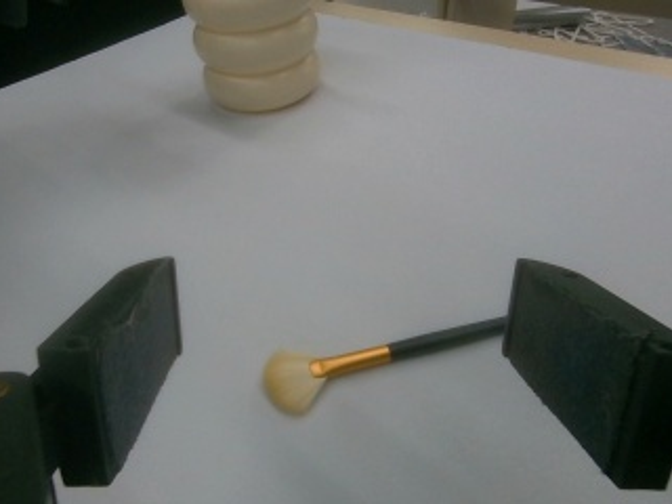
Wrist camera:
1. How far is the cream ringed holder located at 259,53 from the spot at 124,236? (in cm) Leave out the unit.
17.0
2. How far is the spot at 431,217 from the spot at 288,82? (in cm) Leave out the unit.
17.5
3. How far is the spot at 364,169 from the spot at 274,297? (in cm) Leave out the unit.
12.1
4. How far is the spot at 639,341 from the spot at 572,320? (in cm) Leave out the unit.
1.3
